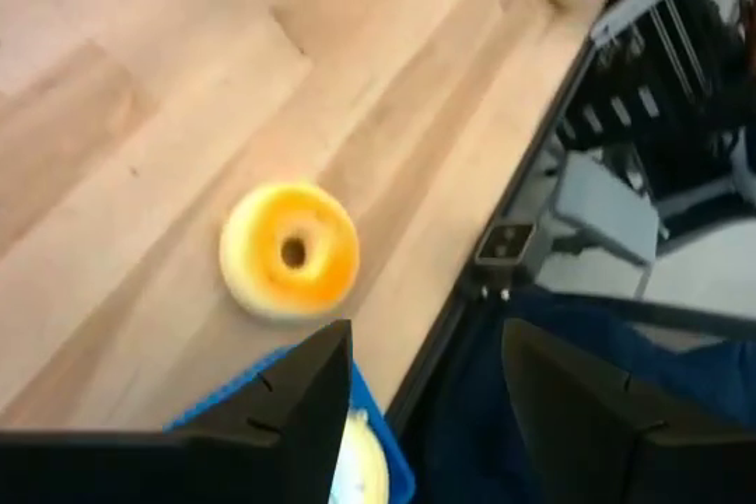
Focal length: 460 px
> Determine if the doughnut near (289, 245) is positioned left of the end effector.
Yes
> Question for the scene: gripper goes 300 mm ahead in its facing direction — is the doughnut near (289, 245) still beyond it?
No
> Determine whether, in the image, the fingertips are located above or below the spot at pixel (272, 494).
Above
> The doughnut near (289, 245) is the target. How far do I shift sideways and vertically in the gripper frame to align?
68 mm left and 28 mm down
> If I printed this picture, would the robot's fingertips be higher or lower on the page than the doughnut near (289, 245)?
Lower
